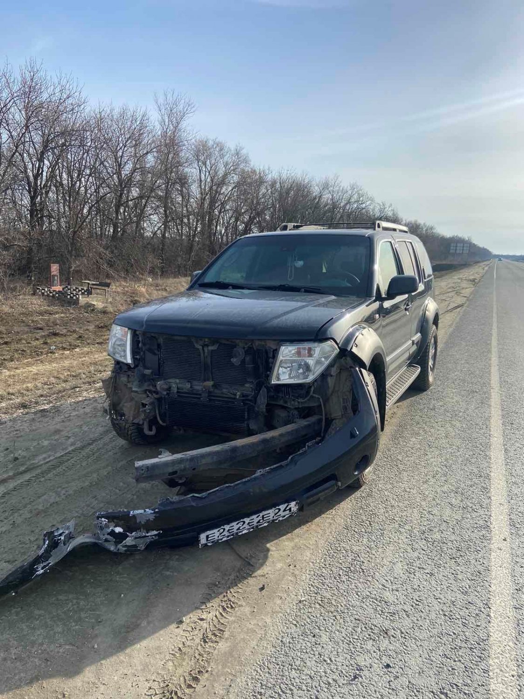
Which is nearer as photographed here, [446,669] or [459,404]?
[446,669]

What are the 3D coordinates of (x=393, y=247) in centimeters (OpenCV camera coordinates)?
(151, -118, 552)

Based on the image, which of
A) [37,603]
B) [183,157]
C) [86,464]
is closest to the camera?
[37,603]

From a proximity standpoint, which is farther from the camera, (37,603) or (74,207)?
(74,207)

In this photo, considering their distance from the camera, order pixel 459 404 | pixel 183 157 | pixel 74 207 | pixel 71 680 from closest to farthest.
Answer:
pixel 71 680, pixel 459 404, pixel 74 207, pixel 183 157

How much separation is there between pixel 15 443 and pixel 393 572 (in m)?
3.52

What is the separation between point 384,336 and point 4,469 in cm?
355

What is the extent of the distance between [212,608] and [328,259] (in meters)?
3.30

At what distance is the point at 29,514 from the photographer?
3354 mm

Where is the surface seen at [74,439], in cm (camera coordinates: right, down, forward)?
(-181, 87, 465)

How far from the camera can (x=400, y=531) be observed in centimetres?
338

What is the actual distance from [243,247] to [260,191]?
36753mm

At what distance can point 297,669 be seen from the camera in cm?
224

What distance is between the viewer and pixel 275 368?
3.24 m

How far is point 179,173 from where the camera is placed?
30.0m

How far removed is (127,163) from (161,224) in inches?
193

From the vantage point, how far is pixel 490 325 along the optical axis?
43.4ft

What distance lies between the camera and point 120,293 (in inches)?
675

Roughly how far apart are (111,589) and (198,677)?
78 centimetres

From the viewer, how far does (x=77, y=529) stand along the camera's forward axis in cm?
317

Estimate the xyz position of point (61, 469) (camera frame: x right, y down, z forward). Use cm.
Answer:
(-168, 101, 403)

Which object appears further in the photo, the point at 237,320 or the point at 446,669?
the point at 237,320

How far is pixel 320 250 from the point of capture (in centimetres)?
485
